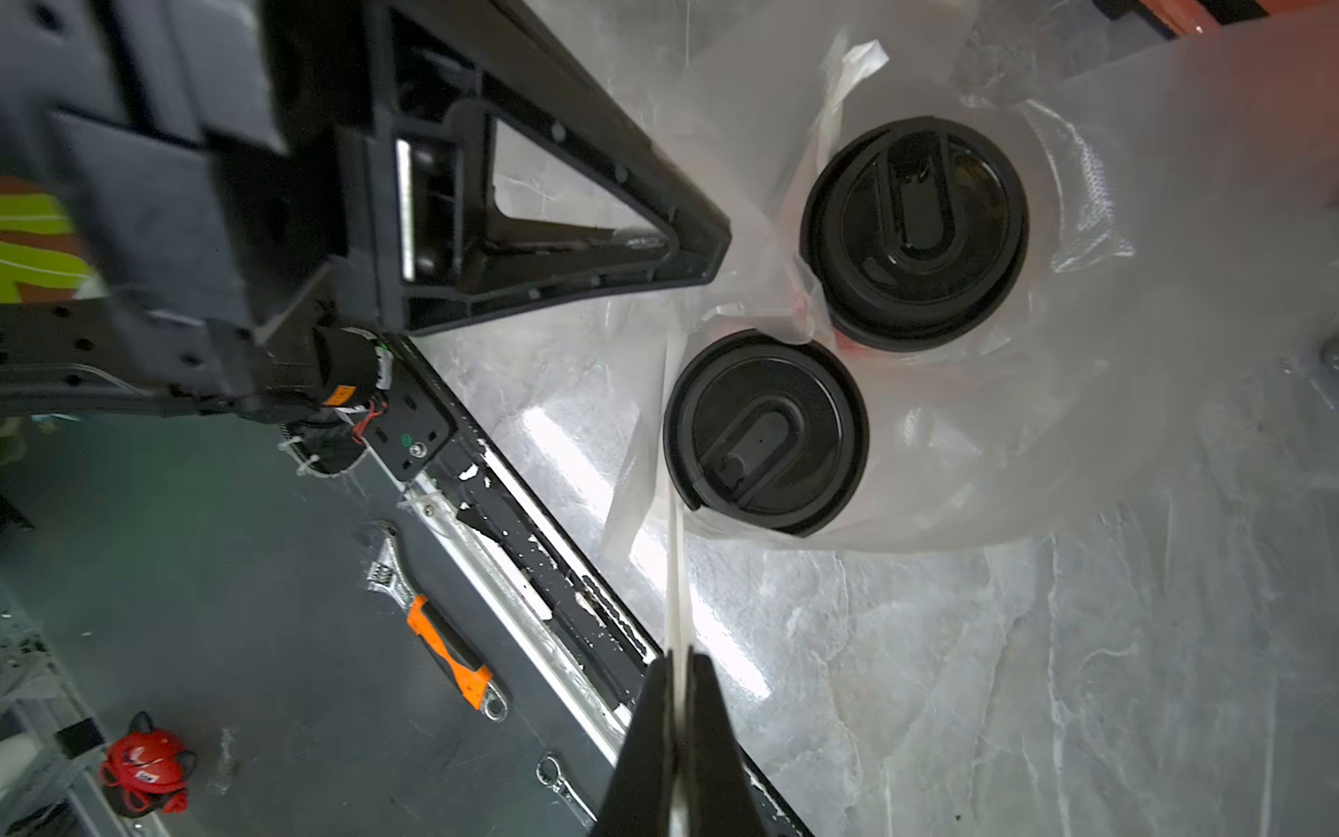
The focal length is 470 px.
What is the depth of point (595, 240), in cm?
12.7
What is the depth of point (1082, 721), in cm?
34.0
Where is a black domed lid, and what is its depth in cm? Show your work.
Pixel: (913, 231)
Opposite edges: (870, 131), (965, 332)
Span in pixels = √((965 - 870)² + (332 - 131)²) = 222 px
Physical span ≈ 8.9 cm
Depth = focal length × physical span / span in pixels = 470 × 8.9 / 222 = 18.8 cm
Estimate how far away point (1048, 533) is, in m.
0.342
